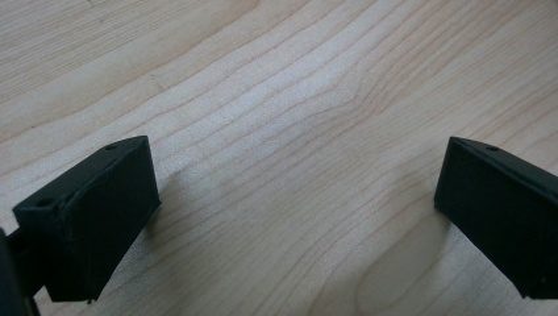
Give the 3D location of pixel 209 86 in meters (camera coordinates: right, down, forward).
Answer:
(-0.028, -0.029, 0.116)

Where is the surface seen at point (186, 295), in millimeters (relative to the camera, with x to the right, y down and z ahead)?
(-29, 43, 88)

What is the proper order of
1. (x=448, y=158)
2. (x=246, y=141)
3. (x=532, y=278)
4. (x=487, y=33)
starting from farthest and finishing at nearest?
(x=487, y=33) → (x=246, y=141) → (x=448, y=158) → (x=532, y=278)

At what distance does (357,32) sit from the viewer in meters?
0.128

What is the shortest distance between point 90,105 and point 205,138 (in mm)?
49

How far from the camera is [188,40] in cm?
12.4

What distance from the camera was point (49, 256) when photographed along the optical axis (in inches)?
2.18

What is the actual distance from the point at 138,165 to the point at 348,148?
0.234 ft

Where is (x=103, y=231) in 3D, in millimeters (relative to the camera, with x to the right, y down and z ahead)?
(-40, 16, 64)

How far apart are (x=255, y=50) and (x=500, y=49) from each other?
109 mm

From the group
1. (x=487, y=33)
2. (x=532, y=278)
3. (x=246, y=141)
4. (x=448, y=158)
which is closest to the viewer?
(x=532, y=278)

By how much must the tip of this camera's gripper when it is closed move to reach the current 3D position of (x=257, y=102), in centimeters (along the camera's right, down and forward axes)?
(-1.3, -1.8, 0.6)

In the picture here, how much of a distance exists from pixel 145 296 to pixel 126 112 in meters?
0.067

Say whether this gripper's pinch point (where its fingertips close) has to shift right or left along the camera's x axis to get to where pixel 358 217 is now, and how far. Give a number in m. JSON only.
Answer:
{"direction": "right", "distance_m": 0.023}

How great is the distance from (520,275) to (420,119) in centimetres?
6.5

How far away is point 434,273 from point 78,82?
5.93 inches

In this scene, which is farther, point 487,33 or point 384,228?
point 487,33

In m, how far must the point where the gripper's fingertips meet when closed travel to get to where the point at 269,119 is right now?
0.014

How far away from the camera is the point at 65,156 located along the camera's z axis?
0.104 metres

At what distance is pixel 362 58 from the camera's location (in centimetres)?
12.3

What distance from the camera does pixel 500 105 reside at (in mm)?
116

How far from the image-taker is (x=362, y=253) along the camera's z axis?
9.4 centimetres

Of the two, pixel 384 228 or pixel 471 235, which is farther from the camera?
pixel 384 228

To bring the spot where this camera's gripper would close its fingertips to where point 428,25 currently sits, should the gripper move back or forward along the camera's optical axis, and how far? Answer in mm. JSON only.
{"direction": "forward", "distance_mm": 23}

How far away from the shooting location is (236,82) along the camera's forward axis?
11.7 cm

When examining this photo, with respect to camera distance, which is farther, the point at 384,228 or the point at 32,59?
the point at 32,59

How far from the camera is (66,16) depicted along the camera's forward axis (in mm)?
127
